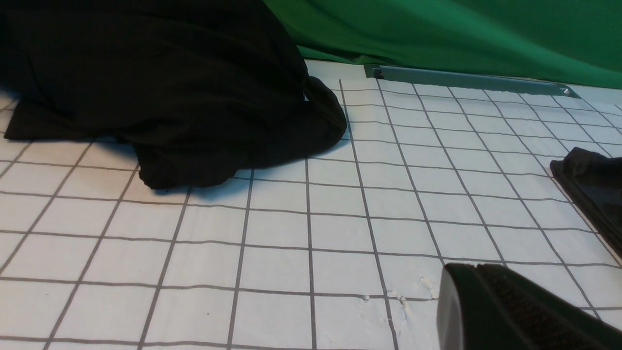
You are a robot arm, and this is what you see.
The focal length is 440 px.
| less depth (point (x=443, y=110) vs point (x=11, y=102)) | Point (x=11, y=102) |
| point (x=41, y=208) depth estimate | 32.1 centimetres |
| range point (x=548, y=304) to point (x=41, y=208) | 33.7 centimetres |
